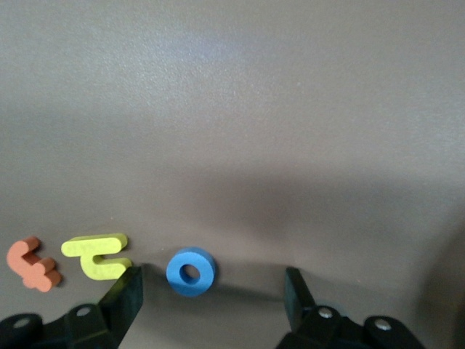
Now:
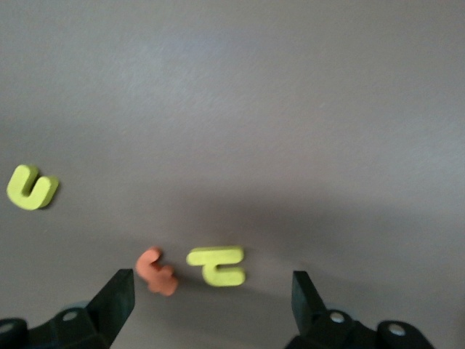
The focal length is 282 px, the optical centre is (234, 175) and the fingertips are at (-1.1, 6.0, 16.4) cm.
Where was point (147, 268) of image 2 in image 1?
[18, 261]
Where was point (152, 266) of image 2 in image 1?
[25, 259]
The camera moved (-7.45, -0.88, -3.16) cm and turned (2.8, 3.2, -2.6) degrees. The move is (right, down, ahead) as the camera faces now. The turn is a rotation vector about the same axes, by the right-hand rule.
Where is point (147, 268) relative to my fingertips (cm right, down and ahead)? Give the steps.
Match in image 1: (18, 261)
Lens distortion: small
With the camera's turn undone = (18, 261) rotated by (-2.8, -3.2, 2.6) degrees = (-16, 270)
Shift in x = -16 − 147 = -163 px
Pixels from centre = -16 − 234 = -250 px
Depth = (focal length × move right − pixels from centre × move ahead) ÷ shift = (282 × (-7.45) − (-250) × (-3.16)) ÷ (-163) = (-2100.9 − 790) ÷ (-163) = -2890.9 ÷ (-163) = 17.7 cm
Right of the camera = (x − centre x) × depth ÷ focal length = (147 − 234) × 17.7 ÷ 282 = -5.5 cm
Down from the camera = (y − centre y) × depth ÷ focal length = (268 − 175) × 17.7 ÷ 282 = 5.8 cm
Offset = (right, down, depth) − fingertips = (-5.5, 5.8, 17.7) − (-1.1, 6.0, 16.4) = (-4.4, -0.2, 1.3) cm
Between the fingers? maybe
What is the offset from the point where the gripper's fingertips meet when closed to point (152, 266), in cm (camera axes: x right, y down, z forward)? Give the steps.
Match in image 1: (25, 259)
Lens distortion: small
With the camera's turn undone = (25, 259) rotated by (-2.8, -3.2, 2.6) degrees = (-8, 268)
Shift in x = -8 − 152 = -160 px
Pixels from centre = -8 − 234 = -242 px
Depth = (focal length × move right − pixels from centre × move ahead) ÷ shift = (282 × (-7.45) − (-242) × (-3.16)) ÷ (-160) = (-2100.9 − 764.72) ÷ (-160) = -2865.62 ÷ (-160) = 17.9 cm
Right of the camera = (x − centre x) × depth ÷ focal length = (152 − 234) × 17.9 ÷ 282 = -5.2 cm
Down from the camera = (y − centre y) × depth ÷ focal length = (266 − 175) × 17.9 ÷ 282 = 5.8 cm
Offset = (right, down, depth) − fingertips = (-5.2, 5.8, 17.9) − (-1.1, 6.0, 16.4) = (-4.1, -0.2, 1.5) cm
Between the fingers? no
